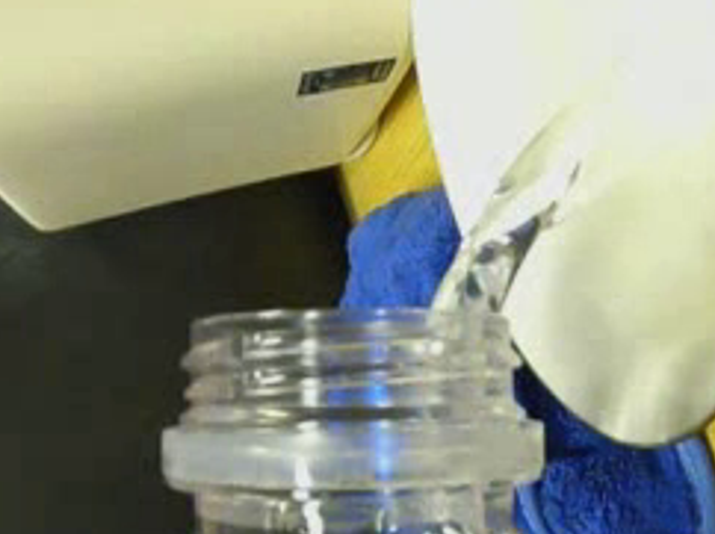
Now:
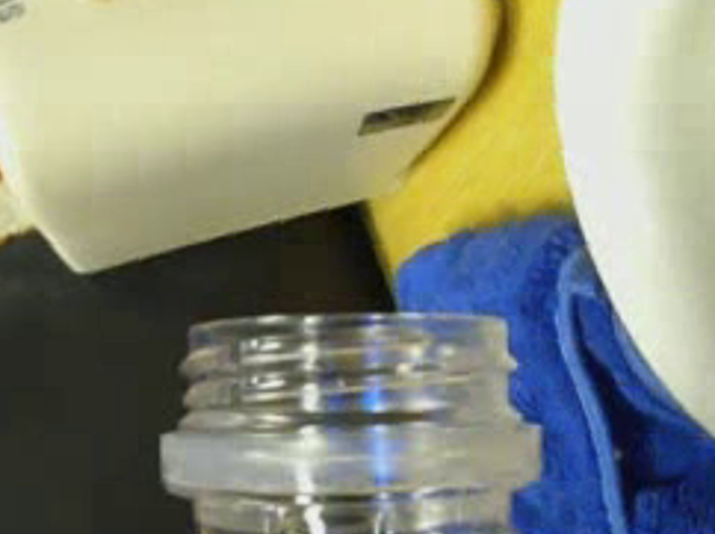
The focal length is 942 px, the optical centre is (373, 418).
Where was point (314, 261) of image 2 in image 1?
[286, 228]
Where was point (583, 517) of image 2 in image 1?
hidden
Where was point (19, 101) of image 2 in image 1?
out of view
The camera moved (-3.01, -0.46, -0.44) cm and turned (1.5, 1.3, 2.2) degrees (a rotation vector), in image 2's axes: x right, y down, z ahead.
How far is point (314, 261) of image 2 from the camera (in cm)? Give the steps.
Match in image 1: (286, 228)
Lens distortion: too large to triangulate
Depth by eye: about 46.8 cm
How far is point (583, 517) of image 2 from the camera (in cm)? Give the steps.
Match in image 1: hidden, so can't triangulate
Depth by eye: about 24.9 cm
